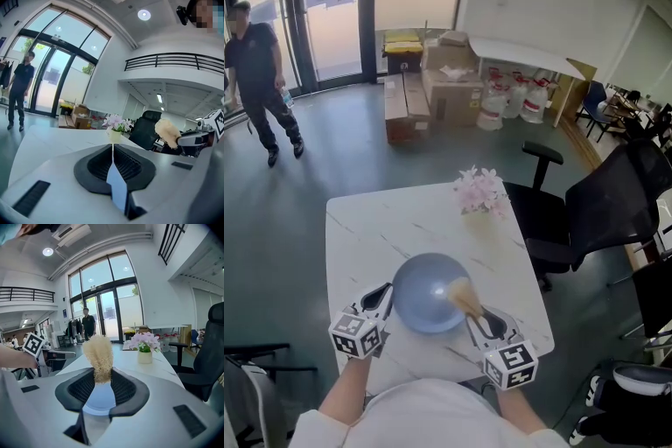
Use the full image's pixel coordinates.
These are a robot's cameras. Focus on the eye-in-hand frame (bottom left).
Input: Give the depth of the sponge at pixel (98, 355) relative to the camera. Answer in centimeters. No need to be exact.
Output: About 10 cm.
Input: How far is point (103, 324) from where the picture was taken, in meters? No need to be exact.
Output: About 2.87 m.
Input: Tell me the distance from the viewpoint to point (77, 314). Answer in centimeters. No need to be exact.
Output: About 312 cm.
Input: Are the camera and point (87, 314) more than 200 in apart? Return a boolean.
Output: False
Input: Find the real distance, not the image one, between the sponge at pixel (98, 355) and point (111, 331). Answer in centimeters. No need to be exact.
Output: About 281 cm.
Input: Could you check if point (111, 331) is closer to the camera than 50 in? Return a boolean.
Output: False
